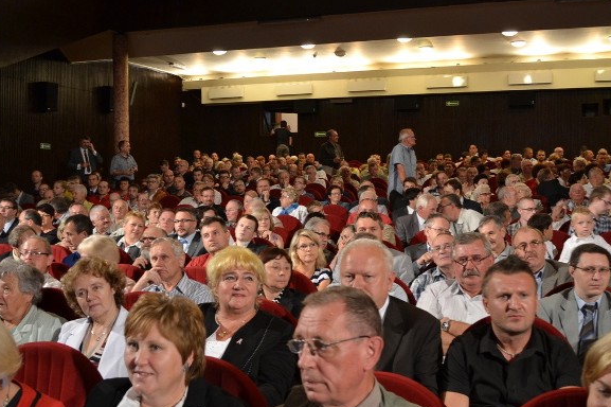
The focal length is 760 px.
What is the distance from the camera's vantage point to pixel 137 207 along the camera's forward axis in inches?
362

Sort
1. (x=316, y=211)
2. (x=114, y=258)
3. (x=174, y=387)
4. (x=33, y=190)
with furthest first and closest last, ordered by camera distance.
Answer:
(x=33, y=190), (x=316, y=211), (x=114, y=258), (x=174, y=387)

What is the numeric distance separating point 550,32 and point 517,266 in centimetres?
1033

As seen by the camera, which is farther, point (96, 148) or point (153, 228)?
point (96, 148)

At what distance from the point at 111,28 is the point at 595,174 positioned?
822 cm

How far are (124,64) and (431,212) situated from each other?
26.6 feet

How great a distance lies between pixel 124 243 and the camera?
6.29 m

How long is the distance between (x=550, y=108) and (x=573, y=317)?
14270mm

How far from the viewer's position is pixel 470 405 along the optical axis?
2642mm

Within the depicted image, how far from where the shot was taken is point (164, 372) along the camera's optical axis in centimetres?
205

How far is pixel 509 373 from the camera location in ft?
8.53

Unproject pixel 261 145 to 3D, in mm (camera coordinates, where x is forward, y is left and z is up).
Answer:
(18618, 1091, 1416)

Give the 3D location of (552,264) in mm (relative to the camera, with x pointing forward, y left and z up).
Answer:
(4418, -1450, -358)

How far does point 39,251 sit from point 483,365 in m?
2.95

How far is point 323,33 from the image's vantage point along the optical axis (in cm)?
1223

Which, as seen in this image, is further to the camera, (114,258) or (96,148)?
(96,148)

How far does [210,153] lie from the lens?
61.4 ft

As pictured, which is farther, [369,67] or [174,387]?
[369,67]

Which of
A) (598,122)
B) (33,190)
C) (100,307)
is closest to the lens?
(100,307)

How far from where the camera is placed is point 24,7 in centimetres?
1086

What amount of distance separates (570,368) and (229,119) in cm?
1653

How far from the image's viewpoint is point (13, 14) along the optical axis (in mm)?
10656

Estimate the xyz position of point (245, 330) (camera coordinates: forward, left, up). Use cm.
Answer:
(295, 24, -49)
